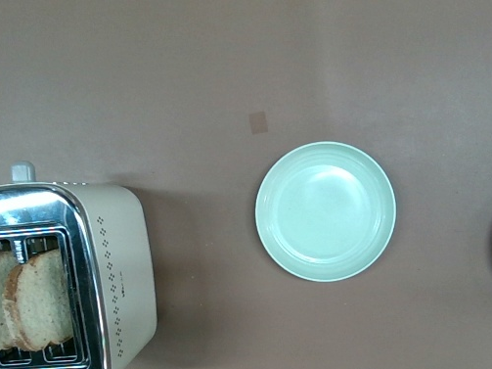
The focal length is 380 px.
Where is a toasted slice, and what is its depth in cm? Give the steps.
Position in the image: (36, 302)
Endpoints: (27, 261), (45, 345)
Apparent size = √((45 − 27)² + (345 − 261)²) = 86 px
Real size ≈ 9.0 cm
Depth = focal length × real size / apparent size = 380 × 9.0 / 86 = 39.8 cm
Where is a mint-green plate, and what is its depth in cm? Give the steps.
Position in the image: (325, 209)
Endpoints: (255, 211), (395, 211)
Apparent size = 395 − 255 = 140 px
Real size ≈ 20.0 cm
Depth = focal length × real size / apparent size = 380 × 20.0 / 140 = 54.3 cm
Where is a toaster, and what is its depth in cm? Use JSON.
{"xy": [25, 217], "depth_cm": 39.2}
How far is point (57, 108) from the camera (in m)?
0.555
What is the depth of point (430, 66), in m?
0.531
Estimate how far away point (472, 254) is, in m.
0.563
